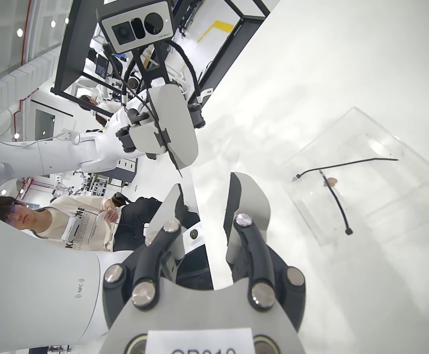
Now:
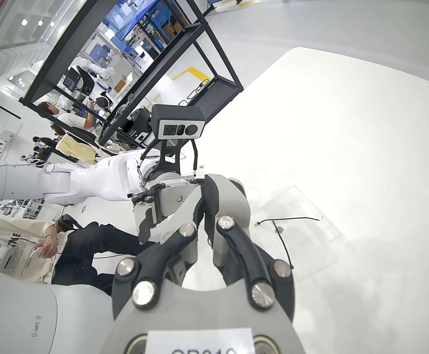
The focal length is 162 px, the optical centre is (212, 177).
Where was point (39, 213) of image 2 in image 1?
[104, 194]
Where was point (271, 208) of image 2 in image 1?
[317, 152]
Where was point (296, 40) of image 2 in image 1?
out of view
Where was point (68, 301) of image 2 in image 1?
[111, 264]
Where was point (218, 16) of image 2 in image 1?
out of view
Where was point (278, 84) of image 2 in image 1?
out of view
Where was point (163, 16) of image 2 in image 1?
out of view
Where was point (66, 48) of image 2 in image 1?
[77, 29]
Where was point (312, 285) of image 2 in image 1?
[384, 257]
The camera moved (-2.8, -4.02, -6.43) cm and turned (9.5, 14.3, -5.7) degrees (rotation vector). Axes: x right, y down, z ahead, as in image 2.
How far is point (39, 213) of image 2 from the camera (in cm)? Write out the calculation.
Same point in image 1: (104, 194)
Lens distortion: too large to triangulate
Estimated depth ≈ 266.0 cm
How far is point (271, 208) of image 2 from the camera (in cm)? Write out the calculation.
Same point in image 1: (317, 152)
Lens distortion: small
Corrected for the turn = (317, 152) rotated by (-9.5, -14.3, 5.7) degrees = (267, 188)
Disparity in y = 188 - 208 = -20 px
Pixels from centre = 188 - 177 = 11 px
Depth = (focal length * move down - pixels from centre * move ahead) / disparity = (162 * (-4.02) - 11 * (-6.43)) / (-20) = (-651.24 - (-70.73)) / (-20) = -580.51 / (-20) = 29.0 cm
